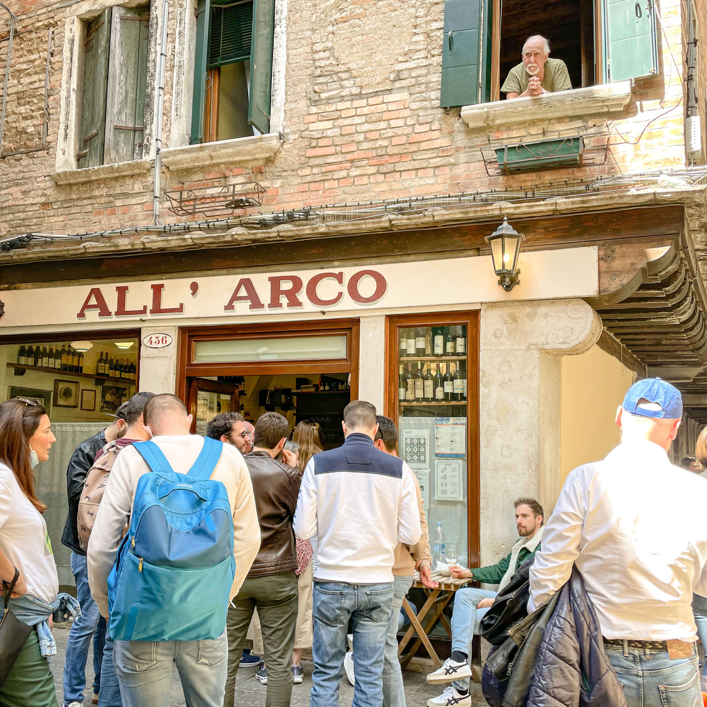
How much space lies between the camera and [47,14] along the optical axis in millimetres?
8938

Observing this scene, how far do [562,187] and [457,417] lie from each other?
7.27 feet

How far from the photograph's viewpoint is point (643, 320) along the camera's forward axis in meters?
7.94

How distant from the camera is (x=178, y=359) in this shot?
7.65 meters

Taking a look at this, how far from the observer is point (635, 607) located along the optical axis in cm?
271

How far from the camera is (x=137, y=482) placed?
314cm

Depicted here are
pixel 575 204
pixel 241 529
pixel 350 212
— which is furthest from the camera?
pixel 350 212

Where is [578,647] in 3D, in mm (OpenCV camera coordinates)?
(843, 1101, 2729)

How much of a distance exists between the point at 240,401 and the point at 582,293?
522 cm

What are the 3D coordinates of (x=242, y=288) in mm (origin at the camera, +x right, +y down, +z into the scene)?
(-1111, -649, 7293)

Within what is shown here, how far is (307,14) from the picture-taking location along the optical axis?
7.58m

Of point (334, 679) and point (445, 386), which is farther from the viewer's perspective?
point (445, 386)

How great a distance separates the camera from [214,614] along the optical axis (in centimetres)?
306

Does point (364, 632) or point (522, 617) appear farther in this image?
point (364, 632)

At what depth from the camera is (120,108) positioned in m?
8.54

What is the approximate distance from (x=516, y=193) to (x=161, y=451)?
4336 millimetres

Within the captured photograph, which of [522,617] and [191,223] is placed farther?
[191,223]

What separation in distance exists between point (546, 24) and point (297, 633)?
6837 millimetres

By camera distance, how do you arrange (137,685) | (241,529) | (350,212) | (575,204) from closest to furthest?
(137,685), (241,529), (575,204), (350,212)

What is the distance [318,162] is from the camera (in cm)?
734

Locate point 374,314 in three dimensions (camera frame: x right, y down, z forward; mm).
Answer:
(195, -368, 6797)

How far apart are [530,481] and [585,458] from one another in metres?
2.49

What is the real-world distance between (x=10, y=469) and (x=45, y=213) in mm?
6159
